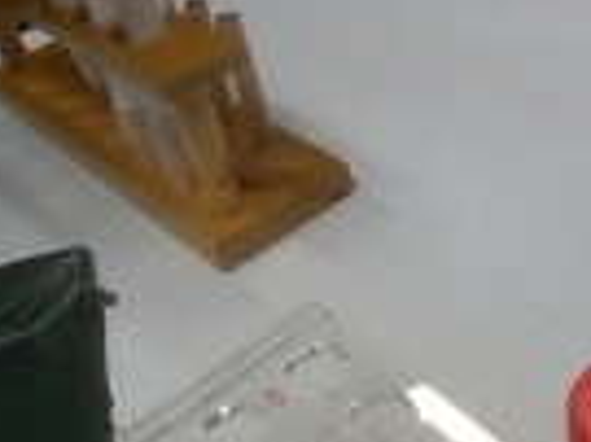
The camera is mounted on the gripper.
i need the depth for the point at (129, 221)
42.5 cm.
i need the depth for the point at (107, 194)
44.7 cm.
i need the depth for the point at (330, 277)
36.3 cm.
i need the depth for the point at (242, 308)
36.2 cm.
i need the depth for the point at (383, 339)
33.0 cm.
i need the depth for the point at (422, 67)
47.4 cm.
Tell me how far into the scene the point at (483, 54) sits, measured from the camera.
47.1 cm.
